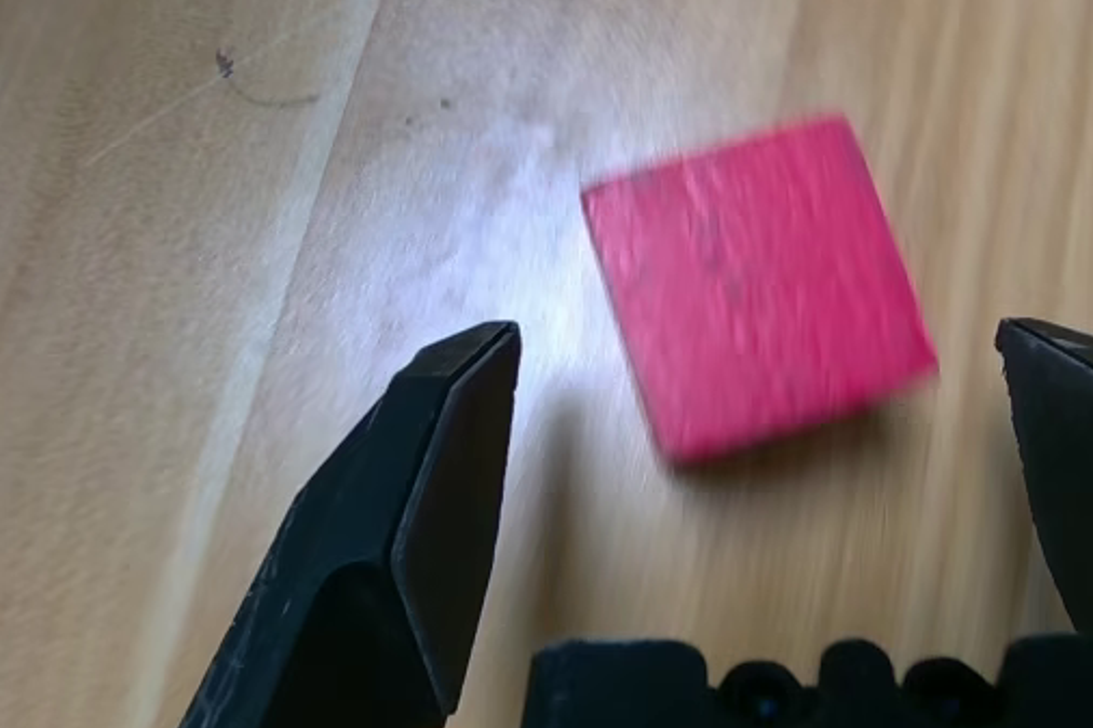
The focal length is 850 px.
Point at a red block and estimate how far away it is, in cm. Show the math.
Position in the image: (757, 277)
Edge pixels: (622, 330), (895, 245)
Apparent size = √((895 - 622)² + (330 - 245)²) = 286 px
Actual size ≈ 3.7 cm
Depth = focal length × actual size / apparent size = 850 × 3.7 / 286 = 11.0 cm
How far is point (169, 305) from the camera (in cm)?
14.5
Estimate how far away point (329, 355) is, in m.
0.145
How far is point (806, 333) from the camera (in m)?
0.108
